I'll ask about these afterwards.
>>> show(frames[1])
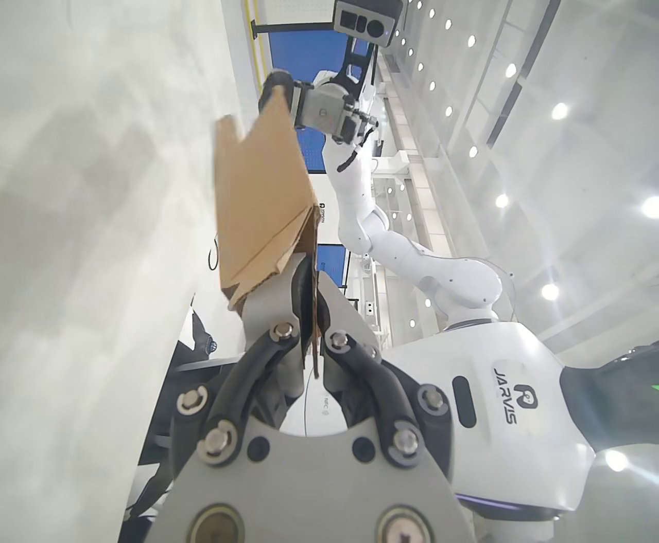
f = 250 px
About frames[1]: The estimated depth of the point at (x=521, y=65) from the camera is 3.60 m.
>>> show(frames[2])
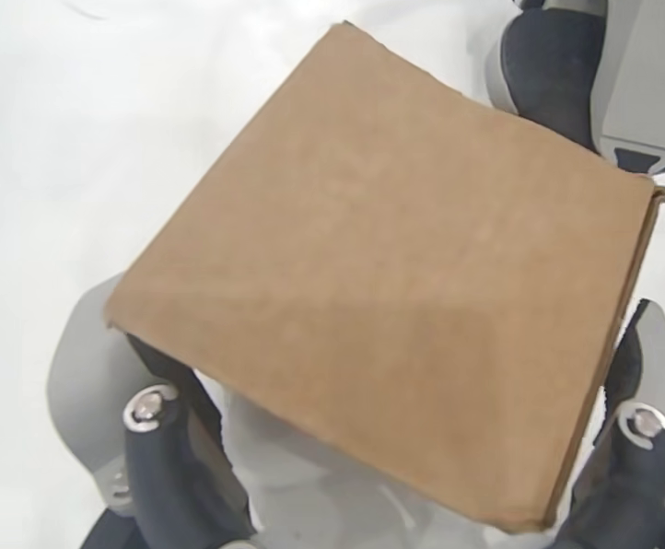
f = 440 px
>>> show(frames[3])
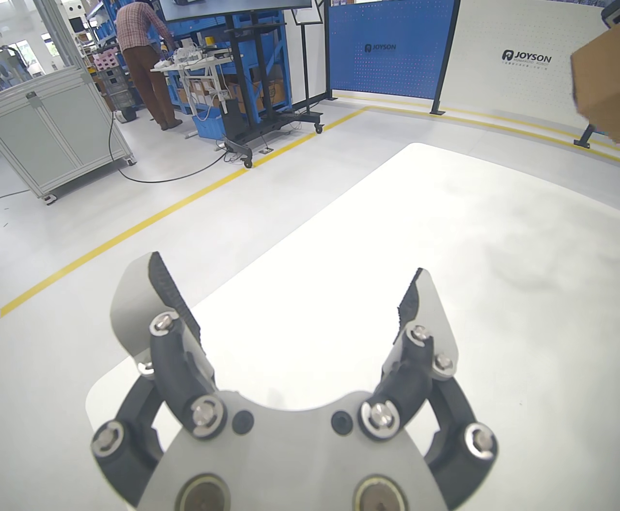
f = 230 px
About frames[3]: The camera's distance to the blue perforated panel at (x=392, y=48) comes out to 2.47 m.
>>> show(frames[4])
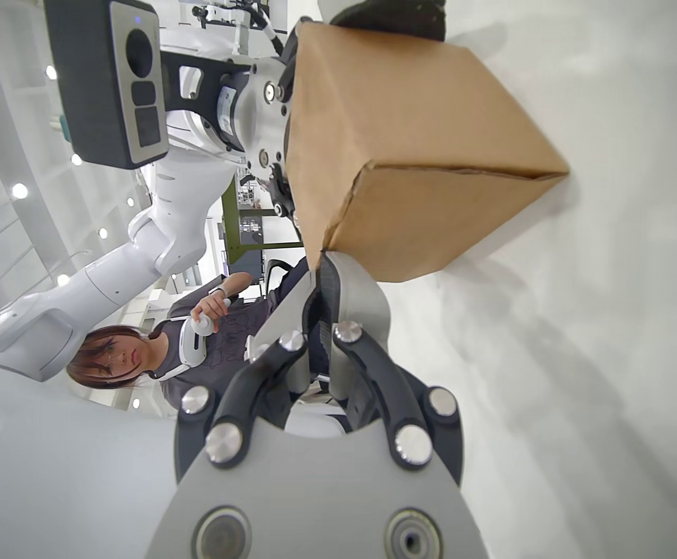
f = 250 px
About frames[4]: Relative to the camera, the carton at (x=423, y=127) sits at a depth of 0.07 m.
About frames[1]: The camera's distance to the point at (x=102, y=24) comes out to 0.17 m.
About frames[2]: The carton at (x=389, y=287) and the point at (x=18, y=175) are 0.18 m apart.
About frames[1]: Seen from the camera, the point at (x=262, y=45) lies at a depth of 2.19 m.
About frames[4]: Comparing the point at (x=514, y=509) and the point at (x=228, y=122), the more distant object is the point at (x=228, y=122).
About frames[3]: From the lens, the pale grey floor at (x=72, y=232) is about 1.67 m away.
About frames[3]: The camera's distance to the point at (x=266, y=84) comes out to 2.21 m.
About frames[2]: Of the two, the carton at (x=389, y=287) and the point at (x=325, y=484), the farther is the point at (x=325, y=484).
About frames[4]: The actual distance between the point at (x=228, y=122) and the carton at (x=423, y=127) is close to 0.16 m.
